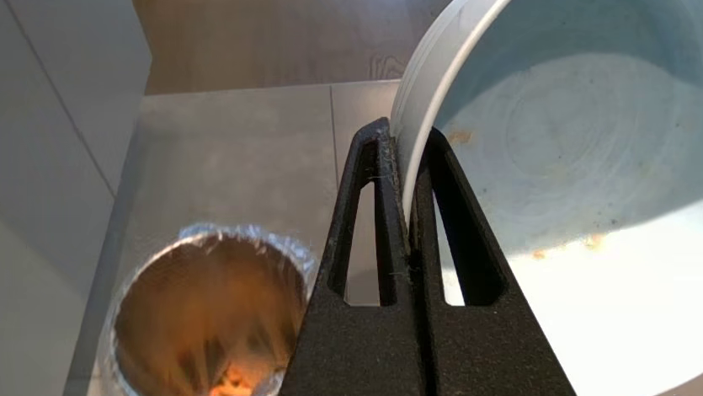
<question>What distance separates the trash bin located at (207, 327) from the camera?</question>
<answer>656 mm</answer>
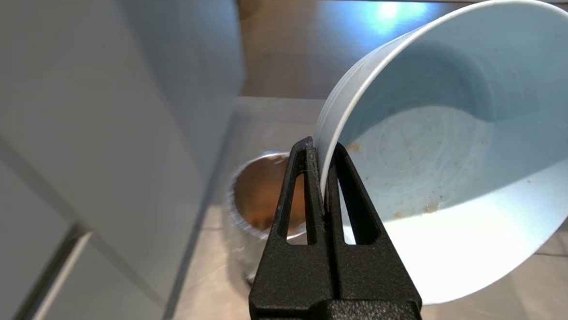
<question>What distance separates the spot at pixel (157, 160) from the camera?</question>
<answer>587 mm</answer>
